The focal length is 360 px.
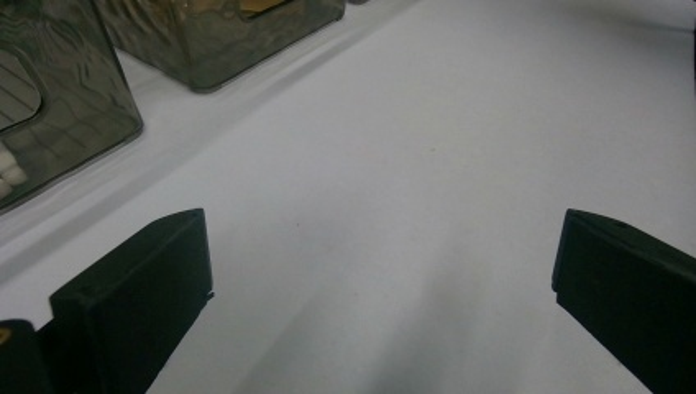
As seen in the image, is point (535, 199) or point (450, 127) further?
point (450, 127)

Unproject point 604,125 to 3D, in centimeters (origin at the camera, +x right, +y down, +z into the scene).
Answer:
(16.3, -4.5, 22.3)

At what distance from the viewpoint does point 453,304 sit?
136mm

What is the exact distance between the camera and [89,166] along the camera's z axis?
6.42 inches

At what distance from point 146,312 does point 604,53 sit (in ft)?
1.191

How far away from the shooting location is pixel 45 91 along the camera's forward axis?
134 mm

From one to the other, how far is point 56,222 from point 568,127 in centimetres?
27.1

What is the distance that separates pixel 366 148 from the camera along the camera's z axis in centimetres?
18.8

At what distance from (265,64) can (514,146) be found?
0.528 feet

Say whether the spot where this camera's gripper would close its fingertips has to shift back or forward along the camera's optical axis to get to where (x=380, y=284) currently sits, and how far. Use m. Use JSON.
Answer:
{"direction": "forward", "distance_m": 0.026}

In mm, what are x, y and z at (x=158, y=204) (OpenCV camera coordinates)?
(-82, 4, 154)

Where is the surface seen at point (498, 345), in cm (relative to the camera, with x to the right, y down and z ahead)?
(5.5, 5.4, 12.8)

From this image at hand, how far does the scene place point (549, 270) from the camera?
0.150m

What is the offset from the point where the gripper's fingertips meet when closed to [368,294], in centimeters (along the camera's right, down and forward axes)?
(-0.2, 3.1, 2.3)

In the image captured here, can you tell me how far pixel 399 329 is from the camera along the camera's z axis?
0.128 metres

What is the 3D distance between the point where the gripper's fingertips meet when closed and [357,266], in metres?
0.038

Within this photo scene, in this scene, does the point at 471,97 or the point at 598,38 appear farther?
the point at 598,38

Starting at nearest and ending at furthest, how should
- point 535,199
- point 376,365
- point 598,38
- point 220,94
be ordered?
point 376,365
point 535,199
point 220,94
point 598,38

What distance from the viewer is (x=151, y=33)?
0.632ft

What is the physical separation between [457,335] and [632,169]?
15.4 centimetres

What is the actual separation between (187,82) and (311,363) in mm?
166

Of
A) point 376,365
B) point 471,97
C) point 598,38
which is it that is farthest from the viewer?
point 598,38

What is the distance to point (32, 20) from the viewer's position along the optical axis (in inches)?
4.76

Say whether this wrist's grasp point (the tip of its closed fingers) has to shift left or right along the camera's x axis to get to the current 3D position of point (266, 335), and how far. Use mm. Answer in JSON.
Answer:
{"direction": "left", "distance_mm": 38}

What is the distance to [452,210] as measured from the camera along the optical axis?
0.545 ft

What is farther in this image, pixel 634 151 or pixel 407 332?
pixel 634 151

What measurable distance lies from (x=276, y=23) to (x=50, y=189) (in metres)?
0.152
